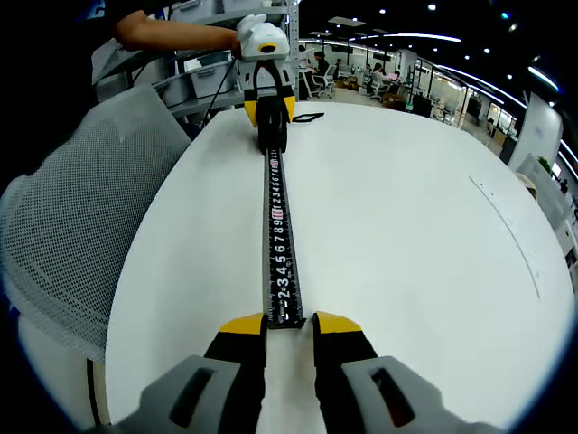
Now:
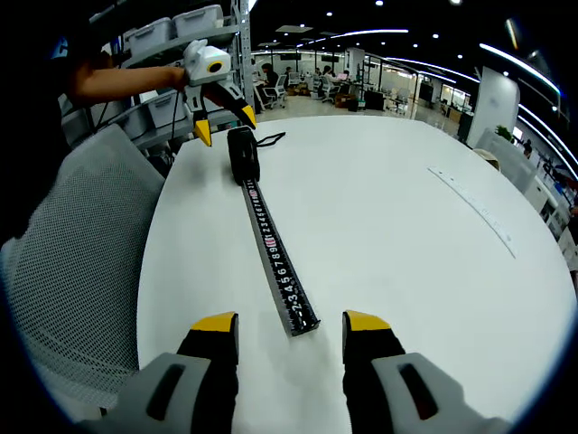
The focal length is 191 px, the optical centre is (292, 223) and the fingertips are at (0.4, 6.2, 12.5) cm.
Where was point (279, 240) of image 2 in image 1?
[288, 213]
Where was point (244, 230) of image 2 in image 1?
[254, 198]
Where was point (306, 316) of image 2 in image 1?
[291, 308]
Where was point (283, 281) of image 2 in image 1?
[277, 260]
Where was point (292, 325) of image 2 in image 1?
[271, 314]
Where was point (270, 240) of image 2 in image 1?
[277, 212]
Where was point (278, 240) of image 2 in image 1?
[287, 213]
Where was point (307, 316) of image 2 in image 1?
[293, 309]
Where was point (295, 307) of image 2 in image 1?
[282, 295]
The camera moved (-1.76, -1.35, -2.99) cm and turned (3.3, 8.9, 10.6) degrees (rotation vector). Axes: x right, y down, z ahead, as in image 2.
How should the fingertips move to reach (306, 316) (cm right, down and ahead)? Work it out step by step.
In image 1: (291, 308)
Lens distortion: small
Corrected for the turn = (291, 308) rotated by (-3.3, -8.9, -10.6) degrees = (278, 324)
Shift in x = 278 − 306 = -28 px
Pixels from centre = 278 − 292 = -14 px
Depth = (focal length × move right − pixels from centre × move ahead) / shift = (191 × (-1.76) − (-14) × (-2.99)) / (-28) = (-336.16 − 41.86) / (-28) = -378.02 / (-28) = 13.5 cm
Right of the camera ≈ 1.1 cm
Down from the camera ≈ 7.1 cm
Offset = (right, down, depth) − fingertips = (1.1, 7.1, 13.5) − (0.4, 6.2, 12.5) = (0.7, 0.9, 1.0) cm
Between the fingers? maybe
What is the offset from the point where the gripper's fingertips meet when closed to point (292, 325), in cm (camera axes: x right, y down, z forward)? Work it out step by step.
In image 1: (271, 314)
Lens distortion: small
Corrected for the turn = (271, 314) rotated by (-3.3, -8.9, -10.6) degrees = (259, 335)
Shift in x = 259 − 292 = -33 px
Pixels from centre = 259 − 292 = -33 px
Depth = (focal length × move right − pixels from centre × move ahead) / shift = (191 × (-1.76) − (-33) × (-2.99)) / (-33) = (-336.16 − 98.67) / (-33) = -434.83 / (-33) = 13.2 cm
Right of the camera ≈ 0.0 cm
Down from the camera ≈ 7.8 cm
Offset = (right, down, depth) − fingertips = (0.0, 7.8, 13.2) − (0.4, 6.2, 12.5) = (-0.4, 1.6, 0.7) cm
Between the fingers? maybe
